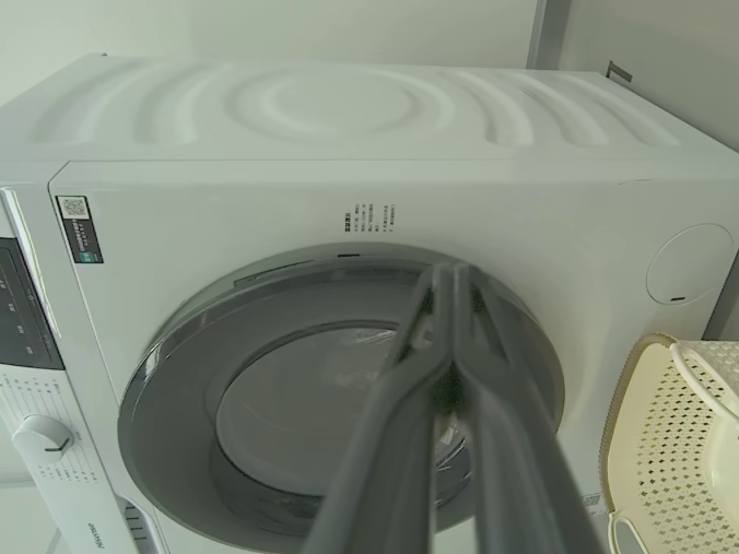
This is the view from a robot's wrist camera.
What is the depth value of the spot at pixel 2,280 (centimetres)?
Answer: 40.6 centimetres
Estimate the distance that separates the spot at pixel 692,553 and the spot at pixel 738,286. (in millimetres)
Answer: 285 millimetres
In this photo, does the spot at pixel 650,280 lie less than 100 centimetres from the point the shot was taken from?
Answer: Yes
